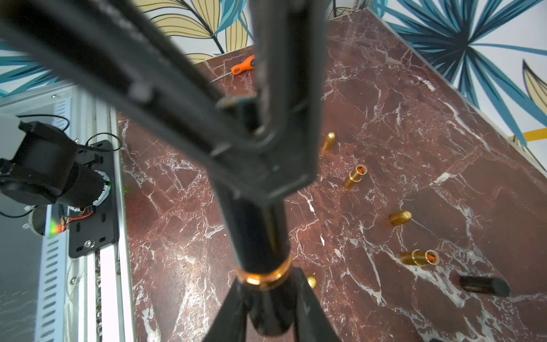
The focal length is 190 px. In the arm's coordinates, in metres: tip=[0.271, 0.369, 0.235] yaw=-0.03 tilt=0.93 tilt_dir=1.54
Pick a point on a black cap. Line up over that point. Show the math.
Black cap: pixel (483, 285)
Spot straight below the gripper: (268, 274)
Error right in the image ~ 0.283 m
Error up in the image ~ -0.009 m
Image right, in the arm's axes = (cos(yaw), sin(yaw)) = (cos(-0.03), sin(-0.03)) = (1.000, -0.030)
Image up, in the arm's axes = (-sin(yaw), cos(yaw)) = (0.030, 1.000)
Move = error right * image right + error up * image up = 0.283 * (1.000, -0.030) + (-0.009) * (0.030, 1.000) = (0.283, -0.017) m
Target = tip + move = (0.271, 0.369) + (0.283, -0.017) = (0.554, 0.352) m
Length of the move = sqrt(0.283**2 + (-0.017)**2) = 0.284 m
Lined up to begin with (within 0.02 m)? 0.284 >= 0.02, so no
